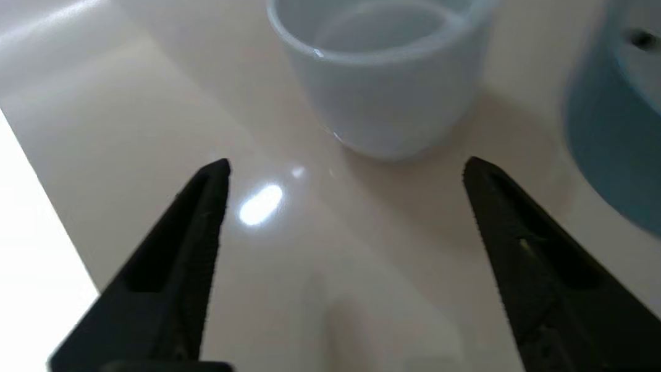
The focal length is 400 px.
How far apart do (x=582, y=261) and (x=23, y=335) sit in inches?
60.02

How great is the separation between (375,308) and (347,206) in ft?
0.163

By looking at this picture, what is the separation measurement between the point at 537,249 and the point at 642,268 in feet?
0.317

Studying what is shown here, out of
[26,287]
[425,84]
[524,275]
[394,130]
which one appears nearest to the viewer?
[524,275]

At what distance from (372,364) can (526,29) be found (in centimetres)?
18.7

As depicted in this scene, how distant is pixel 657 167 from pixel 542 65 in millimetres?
86

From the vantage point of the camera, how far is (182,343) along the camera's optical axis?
3.04 inches

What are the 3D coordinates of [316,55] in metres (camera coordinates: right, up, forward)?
(-0.005, 0.046, 0.143)

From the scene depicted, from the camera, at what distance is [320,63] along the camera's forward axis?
0.480ft

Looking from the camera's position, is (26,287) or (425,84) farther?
(26,287)

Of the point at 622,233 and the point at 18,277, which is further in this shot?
the point at 18,277

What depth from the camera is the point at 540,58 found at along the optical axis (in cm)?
20.7

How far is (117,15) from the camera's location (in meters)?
0.313

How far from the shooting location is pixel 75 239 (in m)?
0.218

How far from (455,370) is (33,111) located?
1.035 feet

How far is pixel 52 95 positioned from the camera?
0.284m

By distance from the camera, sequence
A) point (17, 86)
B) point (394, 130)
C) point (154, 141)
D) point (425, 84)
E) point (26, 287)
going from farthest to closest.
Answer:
point (26, 287)
point (17, 86)
point (154, 141)
point (394, 130)
point (425, 84)

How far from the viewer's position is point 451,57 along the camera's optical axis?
13.6 centimetres

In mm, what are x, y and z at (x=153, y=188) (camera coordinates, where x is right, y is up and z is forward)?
(-100, -1, 224)

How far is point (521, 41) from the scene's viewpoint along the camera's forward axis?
0.705ft

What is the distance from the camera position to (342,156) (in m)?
0.206

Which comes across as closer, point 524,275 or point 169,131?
point 524,275

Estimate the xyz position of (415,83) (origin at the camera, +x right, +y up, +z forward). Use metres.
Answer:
(0.029, 0.035, 0.140)
